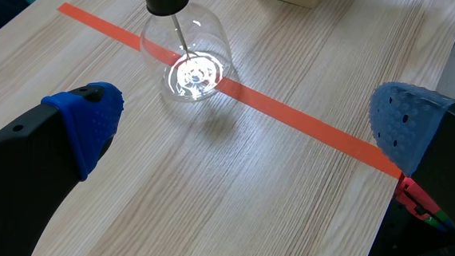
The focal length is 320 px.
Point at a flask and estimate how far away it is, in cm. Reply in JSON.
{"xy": [184, 46], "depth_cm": 30.7}
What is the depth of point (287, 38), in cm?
38.9
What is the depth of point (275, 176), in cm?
29.6
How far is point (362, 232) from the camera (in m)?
0.257
